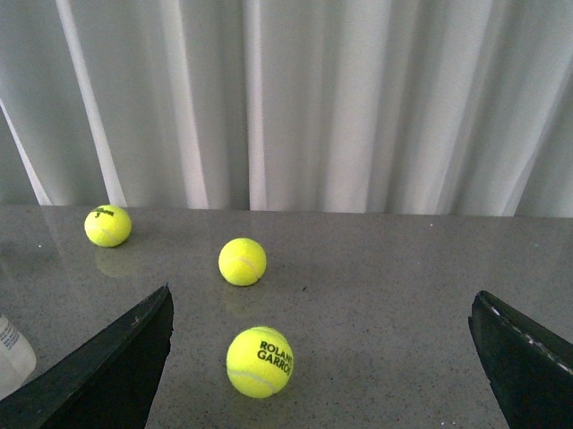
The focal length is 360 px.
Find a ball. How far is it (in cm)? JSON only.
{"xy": [260, 355], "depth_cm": 34.1}
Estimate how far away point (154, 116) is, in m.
0.66
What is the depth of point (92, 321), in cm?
45.2
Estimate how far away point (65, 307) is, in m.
0.47
